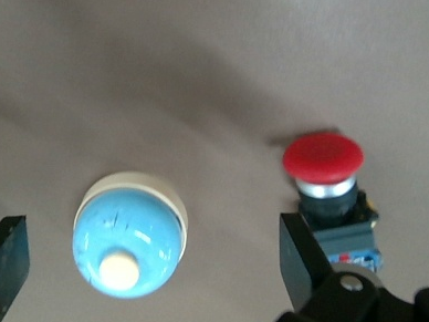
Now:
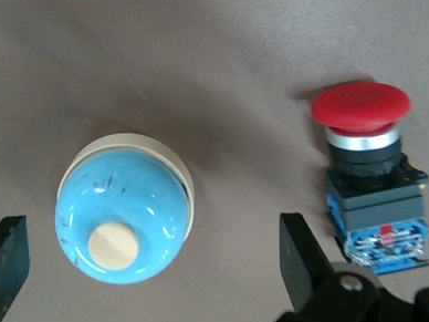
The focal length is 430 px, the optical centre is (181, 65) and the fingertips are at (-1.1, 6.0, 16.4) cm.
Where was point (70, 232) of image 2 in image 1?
[85, 258]
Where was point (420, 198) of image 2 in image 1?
[371, 233]
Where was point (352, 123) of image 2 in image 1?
[315, 174]
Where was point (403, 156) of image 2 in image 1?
[361, 195]
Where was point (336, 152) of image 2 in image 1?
[303, 196]
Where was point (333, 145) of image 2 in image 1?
[300, 191]
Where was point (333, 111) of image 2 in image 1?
[299, 163]
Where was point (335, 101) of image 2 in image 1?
[302, 153]
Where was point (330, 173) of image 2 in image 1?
[300, 207]
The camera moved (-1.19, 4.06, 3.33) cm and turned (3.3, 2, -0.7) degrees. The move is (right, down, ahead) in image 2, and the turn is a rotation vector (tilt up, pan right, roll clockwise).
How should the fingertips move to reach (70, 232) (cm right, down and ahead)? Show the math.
In image 1: (85, 258)
Lens distortion: small
Without the rotation = (85, 258) rotated by (-3.3, -2, 0.7) degrees = (64, 289)
Shift in y = 289 - 232 = 57 px
Pixels from centre = 289 - 65 = 224 px
Depth = (focal length * move down - pixels from centre * move ahead) / shift = (430 * 4.06 - 224 * 3.33) / 57 = (1745.8 - 745.92) / 57 = 999.88 / 57 = 17.5 cm
Right of the camera = (x - centre x) * depth / focal length = (70 - 181) * 17.5 / 430 = -4.5 cm
Down from the camera = (y - centre y) * depth / focal length = (232 - 65) * 17.5 / 430 = 6.8 cm
Offset = (right, down, depth) - fingertips = (-4.5, 6.8, 17.5) - (-1.1, 6.0, 16.4) = (-3.4, 0.8, 1.1) cm
Between the fingers? maybe
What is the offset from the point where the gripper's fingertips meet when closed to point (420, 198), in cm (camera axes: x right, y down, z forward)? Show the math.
In image 1: (371, 233)
Lens distortion: small
Without the rotation = (371, 233) rotated by (-3.3, -2, 0.7) degrees = (356, 262)
Shift in x = 356 - 420 = -64 px
Pixels from centre = 356 - 181 = 175 px
Depth = (focal length * move right - pixels from centre * move ahead) / shift = (430 * (-1.19) - 175 * 3.33) / (-64) = (-511.7 - 582.75) / (-64) = -1094.45 / (-64) = 17.1 cm
Right of the camera ~ 9.6 cm
Down from the camera ~ 5.4 cm
Offset = (right, down, depth) - fingertips = (9.6, 5.4, 17.1) - (-1.1, 6.0, 16.4) = (10.7, -0.6, 0.7) cm
Between the fingers? no
